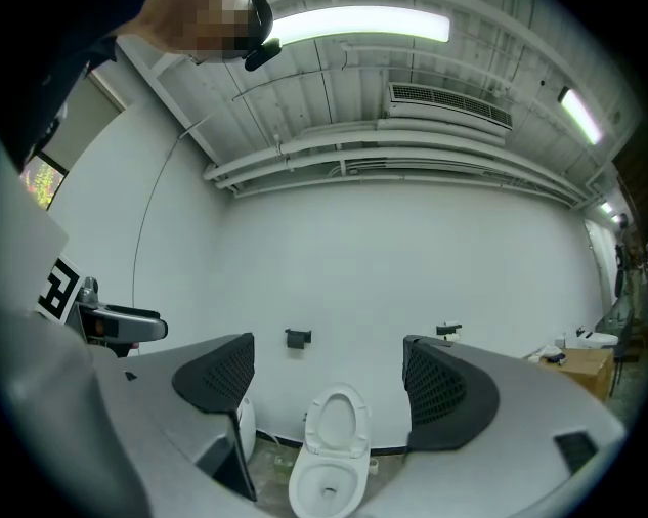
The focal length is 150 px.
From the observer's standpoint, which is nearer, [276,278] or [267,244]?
[276,278]

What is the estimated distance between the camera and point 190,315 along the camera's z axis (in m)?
1.155

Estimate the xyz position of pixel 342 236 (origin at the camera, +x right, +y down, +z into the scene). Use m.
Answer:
(0.161, -0.192, 1.325)

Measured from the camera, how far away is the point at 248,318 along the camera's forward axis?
4.010 ft

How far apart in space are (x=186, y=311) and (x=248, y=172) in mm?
1483

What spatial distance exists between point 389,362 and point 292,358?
2.388 feet

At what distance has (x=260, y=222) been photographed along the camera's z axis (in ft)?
5.110

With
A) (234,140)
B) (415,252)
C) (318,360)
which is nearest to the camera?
(318,360)

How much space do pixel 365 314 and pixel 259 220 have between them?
1.398 metres

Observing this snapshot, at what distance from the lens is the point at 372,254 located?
4.018 feet

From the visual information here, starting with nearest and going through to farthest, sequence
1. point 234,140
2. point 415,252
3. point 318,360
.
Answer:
point 318,360, point 415,252, point 234,140

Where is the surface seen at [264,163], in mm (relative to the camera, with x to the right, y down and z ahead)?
(-659, -1066, 1495)

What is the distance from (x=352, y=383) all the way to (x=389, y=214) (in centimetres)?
142.5

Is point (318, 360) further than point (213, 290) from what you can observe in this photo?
No

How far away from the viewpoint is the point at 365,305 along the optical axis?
1.099 m

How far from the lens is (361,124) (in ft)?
3.699

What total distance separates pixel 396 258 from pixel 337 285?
20.83 inches

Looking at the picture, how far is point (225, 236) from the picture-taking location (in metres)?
1.599

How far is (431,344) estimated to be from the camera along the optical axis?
5.9cm

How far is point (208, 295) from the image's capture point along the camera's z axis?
4.526 ft

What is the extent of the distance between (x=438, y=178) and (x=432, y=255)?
33.90 inches

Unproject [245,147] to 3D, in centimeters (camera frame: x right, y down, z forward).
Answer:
(-88.0, -124.5, 140.0)

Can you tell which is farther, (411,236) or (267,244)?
(267,244)
